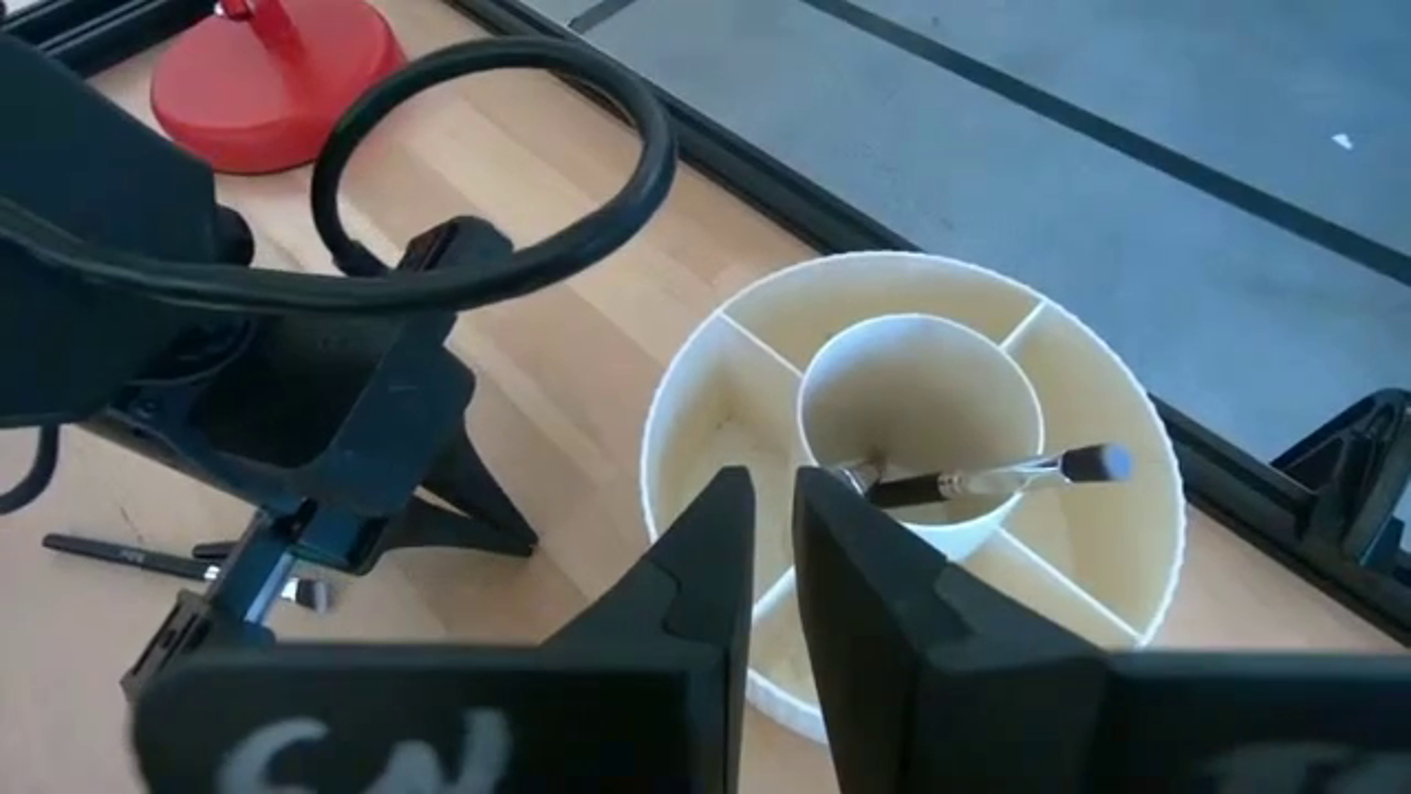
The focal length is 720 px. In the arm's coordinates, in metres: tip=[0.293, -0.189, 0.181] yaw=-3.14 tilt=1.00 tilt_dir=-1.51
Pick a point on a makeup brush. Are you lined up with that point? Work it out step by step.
Makeup brush: at (1090, 464)
Spot straight below the gripper: (778, 747)
Gap right in the image ≈ 0.063 m
Gap up in the image ≈ 0.023 m
Image right, in the arm's axes = (cos(yaw), sin(yaw)) = (cos(-3.14), sin(-3.14)) = (-1.000, -0.002)
Image up, in the arm's axes = (-sin(yaw), cos(yaw)) = (0.002, -1.000)
Move = gap right · image right + gap up · image up = 0.063 · (-1.000, -0.002) + 0.023 · (0.002, -1.000) = (-0.063, -0.023) m
Goal = tip + move = (0.293, -0.189) + (-0.063, -0.023) = (0.230, -0.212) m
Length of the move = √((-0.063)² + (-0.023)²) = 0.067 m
Lined up (within 0.02 m)? 0.067 ≥ 0.02, so no
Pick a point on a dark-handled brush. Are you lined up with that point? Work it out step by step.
Dark-handled brush: at (173, 563)
Spot straight below the gripper: (778, 747)
Gap right in the image ≈ -0.249 m
Gap up in the image ≈ 0.069 m
Image right, in the arm's axes = (cos(yaw), sin(yaw)) = (cos(-3.14), sin(-3.14)) = (-1.000, -0.002)
Image up, in the arm's axes = (-sin(yaw), cos(yaw)) = (0.002, -1.000)
Move = gap right · image right + gap up · image up = -0.249 · (-1.000, -0.002) + 0.069 · (0.002, -1.000) = (0.249, -0.069) m
Goal = tip + move = (0.293, -0.189) + (0.249, -0.069) = (0.542, -0.258) m
Length of the move = √(0.249² + (-0.069)²) = 0.258 m
Lined up (within 0.02 m)? 0.258 ≥ 0.02, so no
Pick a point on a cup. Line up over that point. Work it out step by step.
Cup: at (918, 400)
Spot straight below the gripper: (778, 747)
Gap right in the image ≈ 0.044 m
Gap up in the image ≈ 0.069 m
Image right, in the arm's axes = (cos(yaw), sin(yaw)) = (cos(-3.14), sin(-3.14)) = (-1.000, -0.002)
Image up, in the arm's axes = (-sin(yaw), cos(yaw)) = (0.002, -1.000)
Move = gap right · image right + gap up · image up = 0.044 · (-1.000, -0.002) + 0.069 · (0.002, -1.000) = (-0.044, -0.069) m
Goal = tip + move = (0.293, -0.189) + (-0.044, -0.069) = (0.249, -0.258) m
Length of the move = √((-0.044)² + (-0.069)²) = 0.082 m
Lined up to begin with (within 0.02 m)? 0.082 ≥ 0.02, so no
